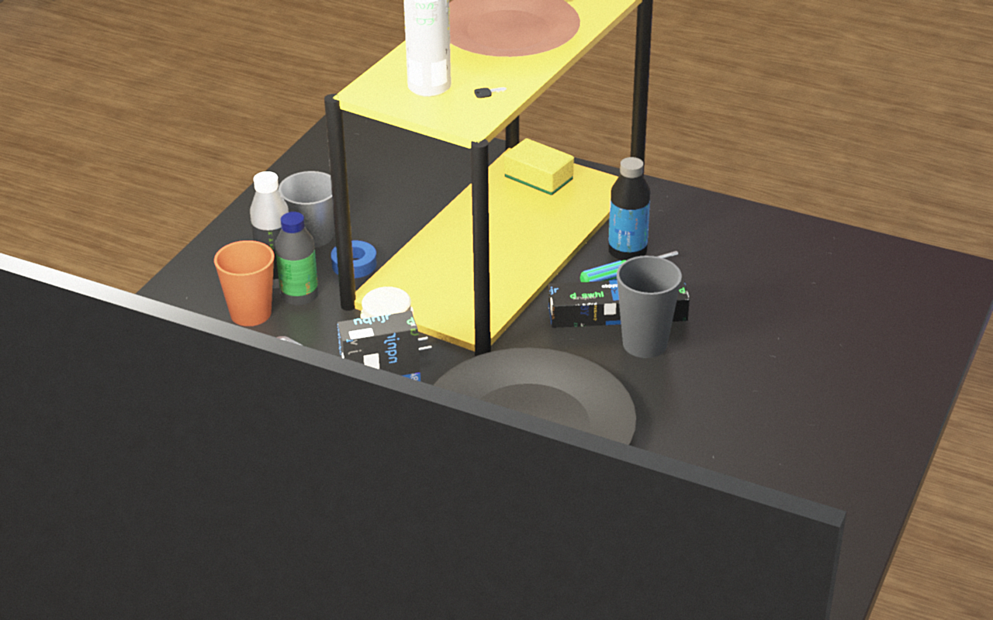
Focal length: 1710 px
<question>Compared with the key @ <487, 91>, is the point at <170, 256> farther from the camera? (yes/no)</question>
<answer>Yes.</answer>
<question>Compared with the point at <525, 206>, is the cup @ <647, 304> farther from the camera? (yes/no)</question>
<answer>No.</answer>
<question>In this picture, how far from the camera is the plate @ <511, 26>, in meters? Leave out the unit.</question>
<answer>2.21</answer>
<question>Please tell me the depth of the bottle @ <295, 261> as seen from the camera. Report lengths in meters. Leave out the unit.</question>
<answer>2.23</answer>
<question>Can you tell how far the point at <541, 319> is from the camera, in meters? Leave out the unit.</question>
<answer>2.24</answer>
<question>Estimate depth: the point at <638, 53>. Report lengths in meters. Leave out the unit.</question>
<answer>2.34</answer>
